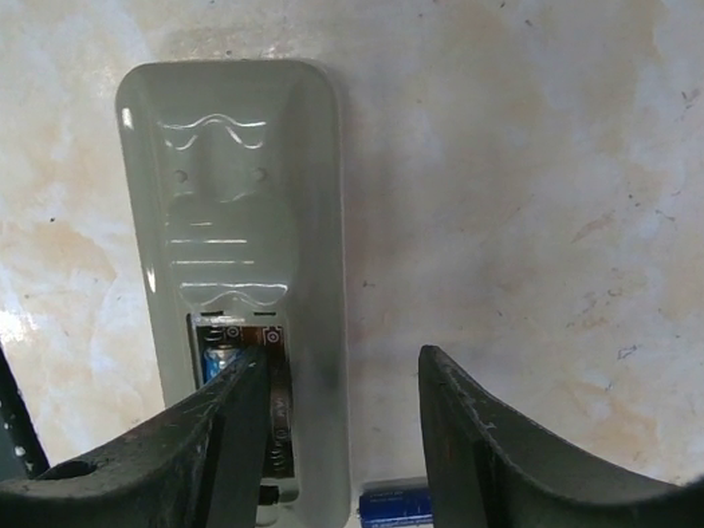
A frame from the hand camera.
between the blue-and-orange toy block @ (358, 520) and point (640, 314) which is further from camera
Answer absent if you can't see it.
absent
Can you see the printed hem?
Nope.
